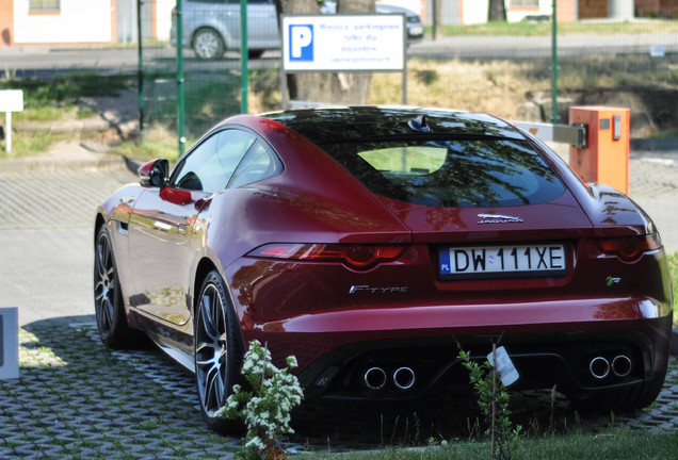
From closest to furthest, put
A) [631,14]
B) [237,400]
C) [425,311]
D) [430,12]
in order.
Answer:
1. [237,400]
2. [425,311]
3. [631,14]
4. [430,12]

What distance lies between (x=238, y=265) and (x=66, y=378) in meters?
2.02

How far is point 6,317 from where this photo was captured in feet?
15.0

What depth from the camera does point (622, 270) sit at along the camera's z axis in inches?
215

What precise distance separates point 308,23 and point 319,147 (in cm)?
895

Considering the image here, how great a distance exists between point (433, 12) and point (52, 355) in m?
27.5

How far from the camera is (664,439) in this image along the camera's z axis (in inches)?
200

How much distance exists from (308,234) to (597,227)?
1.21 m

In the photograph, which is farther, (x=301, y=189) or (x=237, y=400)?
(x=301, y=189)

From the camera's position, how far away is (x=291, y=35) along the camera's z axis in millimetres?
14625

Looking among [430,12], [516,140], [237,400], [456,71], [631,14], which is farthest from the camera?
[430,12]

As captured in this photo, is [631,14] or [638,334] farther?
[631,14]

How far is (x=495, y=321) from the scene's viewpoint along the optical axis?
527cm

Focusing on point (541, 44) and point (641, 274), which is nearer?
point (641, 274)

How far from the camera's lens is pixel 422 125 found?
611cm

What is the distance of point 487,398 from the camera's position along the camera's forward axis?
14.4 ft

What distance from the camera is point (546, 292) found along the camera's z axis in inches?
211

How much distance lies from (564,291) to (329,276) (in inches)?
39.2

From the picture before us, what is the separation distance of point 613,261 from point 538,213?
1.24 ft

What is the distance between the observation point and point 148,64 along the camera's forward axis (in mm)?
19234

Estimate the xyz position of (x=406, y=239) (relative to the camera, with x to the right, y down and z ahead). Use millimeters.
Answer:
(271, 36, 5195)

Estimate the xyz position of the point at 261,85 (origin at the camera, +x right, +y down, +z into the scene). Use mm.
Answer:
(-1300, -2430, 21812)

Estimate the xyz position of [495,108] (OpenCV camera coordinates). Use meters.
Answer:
(2.66, -2.08, 22.11)
